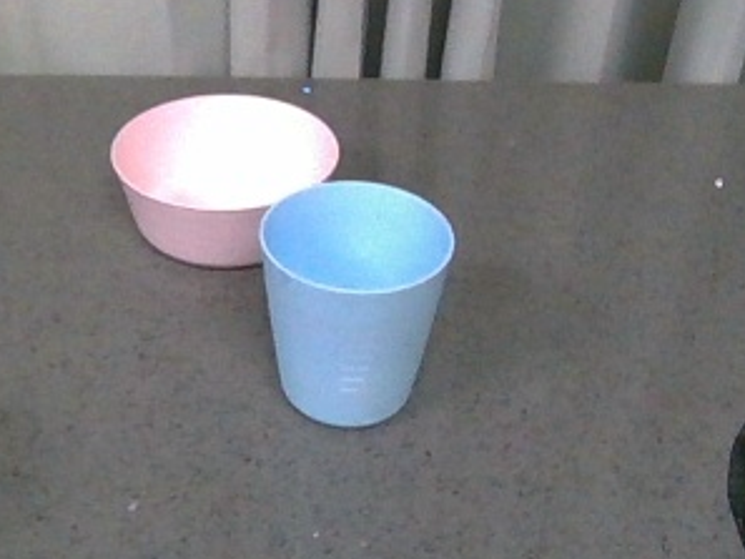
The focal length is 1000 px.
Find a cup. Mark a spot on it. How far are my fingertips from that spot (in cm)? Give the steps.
Where the fingertips would meet: at (309, 449), depth ≈ 10.0 cm
Cup: at (357, 251), depth ≈ 43.7 cm
Forward = object depth − fingertip depth = 43.7 − 10.0 = 33.7 cm
Right of the fingertips ≈ 4.7 cm
Down from the fingertips ≈ -1.1 cm
Straight-line distance = √(forward² + right² + down²) = √(33.7² + 4.7² + (-1.1)²) = 34.0 cm
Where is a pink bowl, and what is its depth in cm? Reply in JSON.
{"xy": [199, 161], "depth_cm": 57.5}
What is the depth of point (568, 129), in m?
0.638
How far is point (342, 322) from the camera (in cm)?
37.7
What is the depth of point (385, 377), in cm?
39.8
